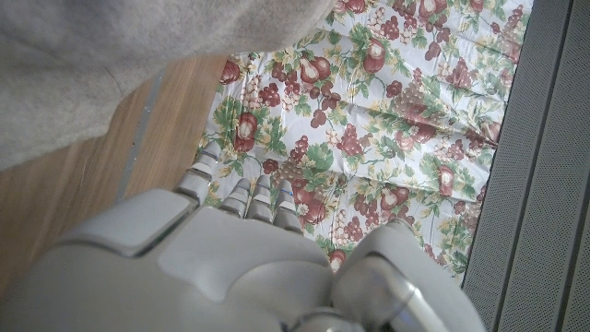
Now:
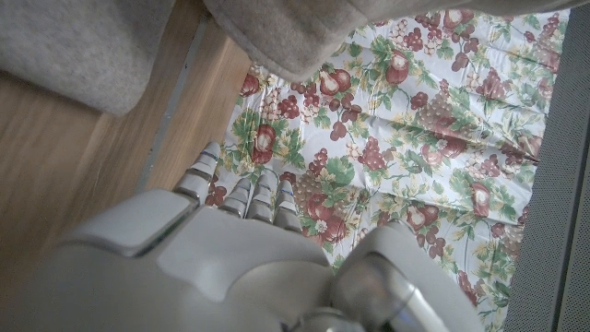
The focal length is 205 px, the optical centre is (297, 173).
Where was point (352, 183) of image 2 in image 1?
[331, 168]
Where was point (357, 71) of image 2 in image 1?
[336, 59]
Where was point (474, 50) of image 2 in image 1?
[445, 40]
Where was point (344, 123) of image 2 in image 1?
[324, 110]
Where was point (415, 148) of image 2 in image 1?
[390, 134]
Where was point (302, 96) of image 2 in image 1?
[283, 84]
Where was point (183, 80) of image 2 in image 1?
[162, 74]
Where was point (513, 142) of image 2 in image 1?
[476, 128]
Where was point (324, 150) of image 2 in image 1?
[304, 138]
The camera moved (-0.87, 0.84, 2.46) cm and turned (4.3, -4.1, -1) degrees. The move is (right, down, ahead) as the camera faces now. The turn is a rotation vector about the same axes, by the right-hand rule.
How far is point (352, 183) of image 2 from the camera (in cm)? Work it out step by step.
Same point in image 1: (331, 168)
Lens distortion: small
Without the rotation = (331, 168) rotated by (-4.3, 4.1, 1) degrees = (346, 184)
Shift in x = 346 − 352 = -6 px, too small to triangulate
Depth ≈ 52.8 cm
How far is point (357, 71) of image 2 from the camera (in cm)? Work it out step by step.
Same point in image 1: (336, 59)
Lens distortion: small, but non-square pixels can throw off triangulation
Depth ≈ 56.5 cm
